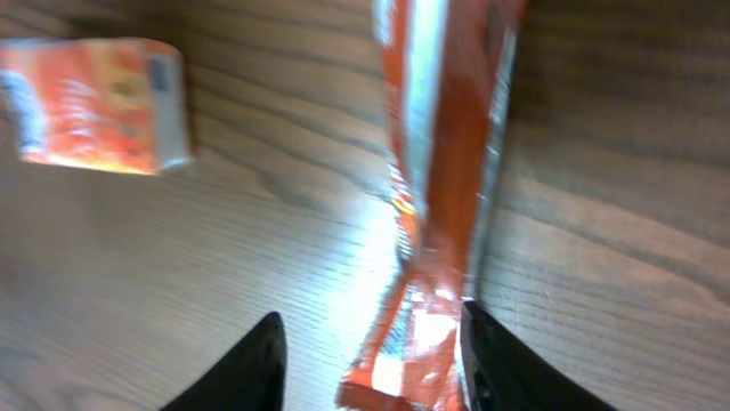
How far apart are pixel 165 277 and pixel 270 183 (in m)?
0.097

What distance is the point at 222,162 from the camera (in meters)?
0.173

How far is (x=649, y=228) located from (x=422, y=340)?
0.087 meters

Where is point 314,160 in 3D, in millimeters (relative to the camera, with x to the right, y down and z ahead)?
(-20, -19, 158)

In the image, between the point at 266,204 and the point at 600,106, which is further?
the point at 266,204

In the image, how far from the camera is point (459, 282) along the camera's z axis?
126 mm

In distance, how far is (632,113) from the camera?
11.7 centimetres

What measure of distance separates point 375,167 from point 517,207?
5.6cm

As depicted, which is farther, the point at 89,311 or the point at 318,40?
the point at 89,311

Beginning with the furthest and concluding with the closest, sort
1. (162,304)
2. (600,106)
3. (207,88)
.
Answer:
(162,304)
(207,88)
(600,106)

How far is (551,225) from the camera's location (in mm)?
136

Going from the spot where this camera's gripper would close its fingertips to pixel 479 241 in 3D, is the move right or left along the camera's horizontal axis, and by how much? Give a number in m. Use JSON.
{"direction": "right", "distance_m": 0.047}

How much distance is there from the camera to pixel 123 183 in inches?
7.81

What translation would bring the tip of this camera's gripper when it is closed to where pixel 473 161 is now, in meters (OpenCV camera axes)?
(0.036, -0.049, 0.025)

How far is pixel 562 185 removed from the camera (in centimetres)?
13.0

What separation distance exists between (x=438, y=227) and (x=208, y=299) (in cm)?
14.5

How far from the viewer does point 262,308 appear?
19.4 cm

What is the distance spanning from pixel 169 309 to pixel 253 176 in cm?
11.0

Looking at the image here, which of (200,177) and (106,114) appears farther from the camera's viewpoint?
(200,177)

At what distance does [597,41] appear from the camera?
0.375 ft

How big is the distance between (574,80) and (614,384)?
11.9 centimetres

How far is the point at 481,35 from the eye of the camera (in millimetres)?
112

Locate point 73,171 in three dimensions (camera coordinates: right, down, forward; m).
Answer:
(-0.164, -0.018, 0.208)

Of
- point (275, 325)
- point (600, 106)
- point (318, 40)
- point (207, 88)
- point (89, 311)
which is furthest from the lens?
point (89, 311)

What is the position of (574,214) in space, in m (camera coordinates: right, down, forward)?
(0.076, 0.004, 0.132)

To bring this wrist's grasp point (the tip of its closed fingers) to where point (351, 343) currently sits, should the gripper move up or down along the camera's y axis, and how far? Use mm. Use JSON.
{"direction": "down", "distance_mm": 34}

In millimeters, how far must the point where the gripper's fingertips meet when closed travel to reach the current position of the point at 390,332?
43
